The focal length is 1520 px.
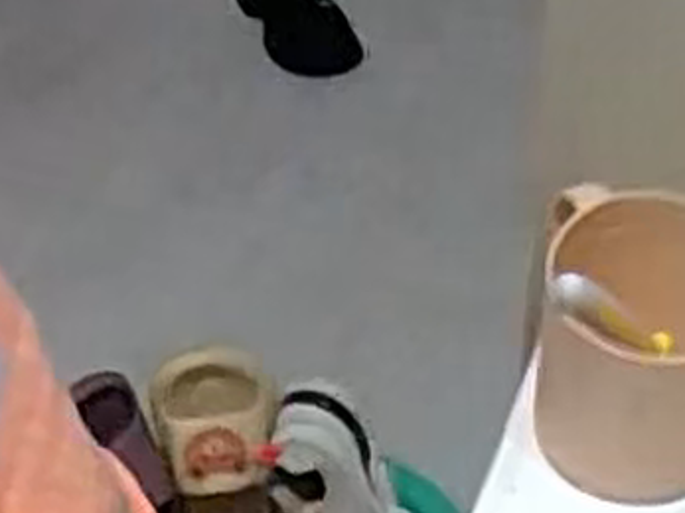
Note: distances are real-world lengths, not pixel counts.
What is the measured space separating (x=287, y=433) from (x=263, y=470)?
49 millimetres

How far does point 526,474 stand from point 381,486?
2.959ft

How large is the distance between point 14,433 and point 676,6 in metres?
1.466

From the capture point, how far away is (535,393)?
67.4cm

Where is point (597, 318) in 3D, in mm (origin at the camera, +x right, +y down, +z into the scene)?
(98, 24, 589)

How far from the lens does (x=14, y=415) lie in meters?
0.272

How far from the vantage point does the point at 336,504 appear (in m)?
1.549

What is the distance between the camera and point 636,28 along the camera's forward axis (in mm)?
1780

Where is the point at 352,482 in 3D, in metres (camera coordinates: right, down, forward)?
(0.010, 0.230, 1.547)

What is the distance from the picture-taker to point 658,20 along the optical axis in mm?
1705

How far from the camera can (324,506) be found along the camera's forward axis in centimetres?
154.7

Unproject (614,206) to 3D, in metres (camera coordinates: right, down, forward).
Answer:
(0.117, -0.022, 0.661)

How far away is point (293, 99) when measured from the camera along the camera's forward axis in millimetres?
2728

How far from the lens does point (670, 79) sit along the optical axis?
1.812m

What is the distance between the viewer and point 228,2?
107.48 inches
